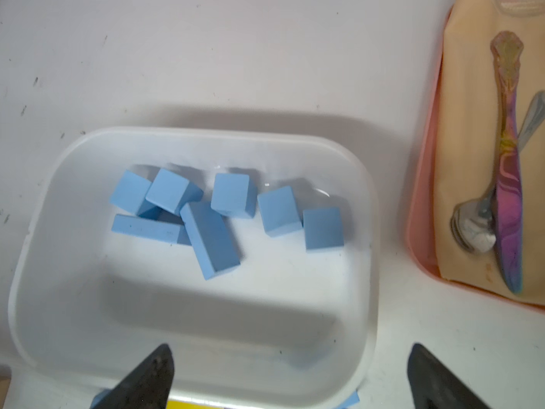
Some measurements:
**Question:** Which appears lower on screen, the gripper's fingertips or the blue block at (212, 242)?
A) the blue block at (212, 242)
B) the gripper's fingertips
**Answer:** B)

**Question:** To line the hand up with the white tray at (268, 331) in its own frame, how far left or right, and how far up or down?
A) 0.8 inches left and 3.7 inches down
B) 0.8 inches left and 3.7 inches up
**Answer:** A)

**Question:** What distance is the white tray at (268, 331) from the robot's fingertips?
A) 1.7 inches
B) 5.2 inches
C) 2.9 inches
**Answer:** B)

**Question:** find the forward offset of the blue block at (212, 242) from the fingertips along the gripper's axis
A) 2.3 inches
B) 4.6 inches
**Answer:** B)

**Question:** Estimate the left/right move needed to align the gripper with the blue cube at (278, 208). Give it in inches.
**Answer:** 0.4 inches left.

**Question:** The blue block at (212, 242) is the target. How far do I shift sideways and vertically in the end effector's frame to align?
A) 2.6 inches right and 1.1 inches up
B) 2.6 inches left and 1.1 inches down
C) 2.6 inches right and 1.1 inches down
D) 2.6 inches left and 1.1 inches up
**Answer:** B)

